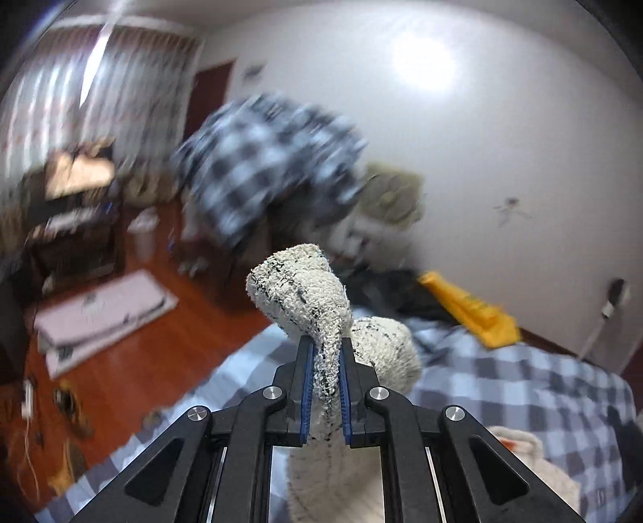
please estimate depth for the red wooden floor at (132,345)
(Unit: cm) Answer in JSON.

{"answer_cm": 89.2}

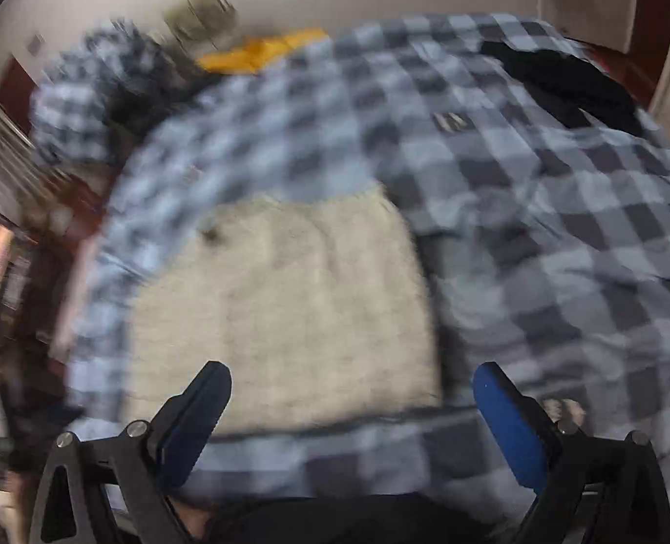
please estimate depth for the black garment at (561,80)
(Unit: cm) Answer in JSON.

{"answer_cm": 38.5}

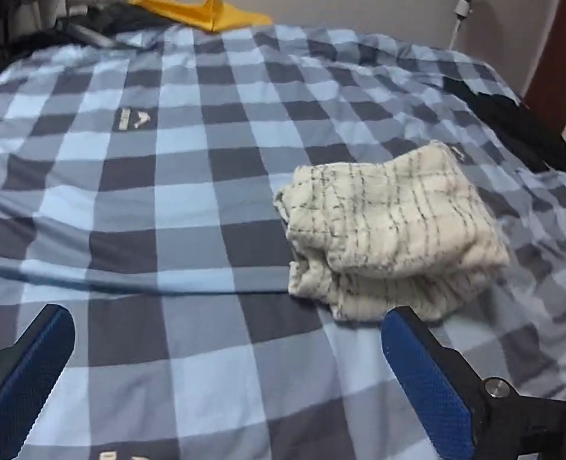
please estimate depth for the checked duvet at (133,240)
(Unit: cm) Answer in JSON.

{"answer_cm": 40.3}

